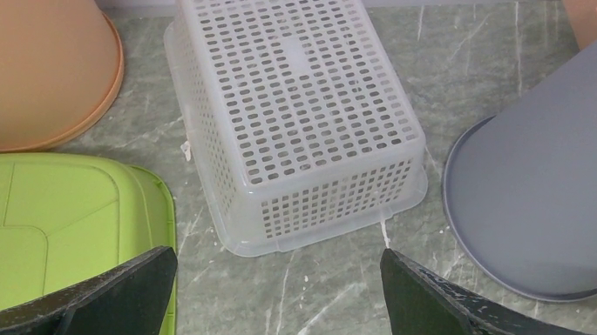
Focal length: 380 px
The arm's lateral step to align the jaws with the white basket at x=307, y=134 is 1.9 cm right.
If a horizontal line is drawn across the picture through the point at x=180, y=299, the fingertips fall above it.
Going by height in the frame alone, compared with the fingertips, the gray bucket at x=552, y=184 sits higher.
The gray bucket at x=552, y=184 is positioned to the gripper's right.
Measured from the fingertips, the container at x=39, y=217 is 30.4 cm away.
